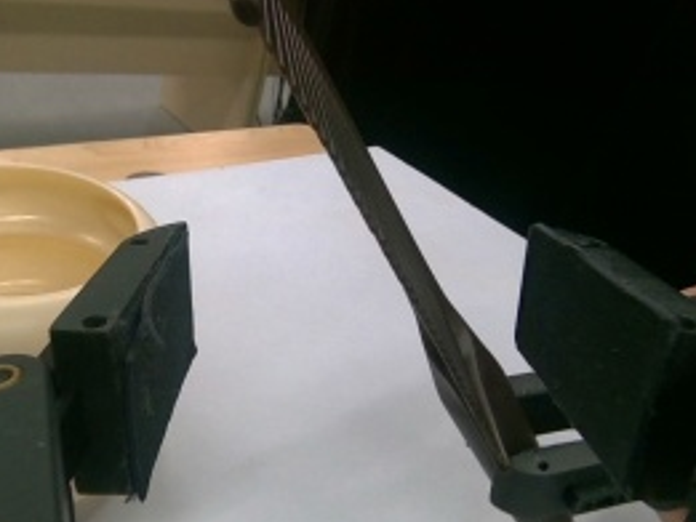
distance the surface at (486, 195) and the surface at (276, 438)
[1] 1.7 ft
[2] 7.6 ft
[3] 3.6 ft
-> [3]
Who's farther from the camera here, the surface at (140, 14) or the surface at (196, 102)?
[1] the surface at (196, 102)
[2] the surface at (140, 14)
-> [1]
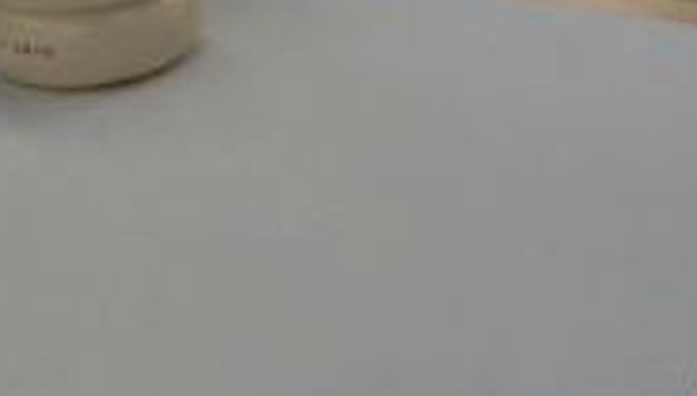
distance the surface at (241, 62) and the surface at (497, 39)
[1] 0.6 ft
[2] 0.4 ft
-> [2]
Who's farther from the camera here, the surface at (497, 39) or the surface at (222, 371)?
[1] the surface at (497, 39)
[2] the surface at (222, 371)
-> [1]
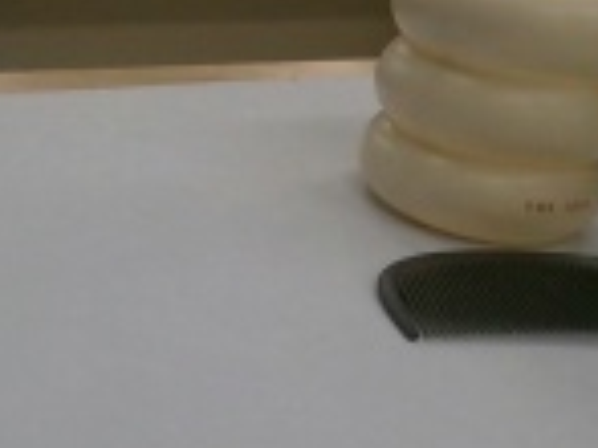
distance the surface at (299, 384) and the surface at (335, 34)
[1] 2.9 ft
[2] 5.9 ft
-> [2]
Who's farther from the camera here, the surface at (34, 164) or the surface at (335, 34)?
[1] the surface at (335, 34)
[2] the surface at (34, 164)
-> [1]
